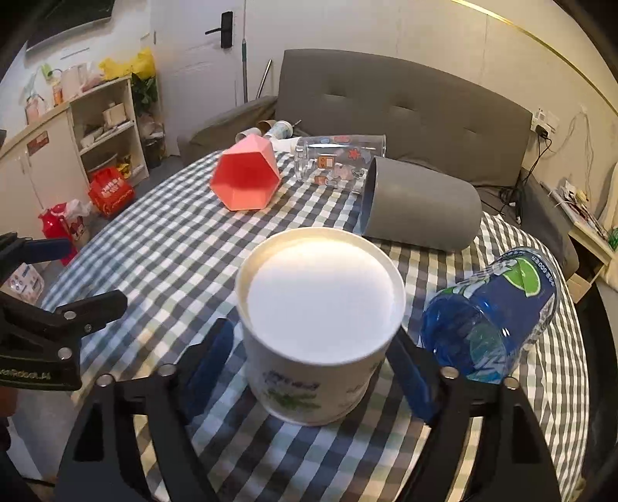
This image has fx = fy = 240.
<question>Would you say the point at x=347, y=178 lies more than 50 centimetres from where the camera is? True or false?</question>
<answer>false</answer>
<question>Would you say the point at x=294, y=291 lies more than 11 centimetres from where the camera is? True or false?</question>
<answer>false</answer>
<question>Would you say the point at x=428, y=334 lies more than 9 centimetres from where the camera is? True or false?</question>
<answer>true</answer>
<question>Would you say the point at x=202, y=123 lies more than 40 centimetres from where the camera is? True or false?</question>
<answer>true</answer>
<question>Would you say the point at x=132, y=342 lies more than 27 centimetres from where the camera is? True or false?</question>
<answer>false</answer>
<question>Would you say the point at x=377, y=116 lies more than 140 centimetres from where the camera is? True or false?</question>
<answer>false</answer>
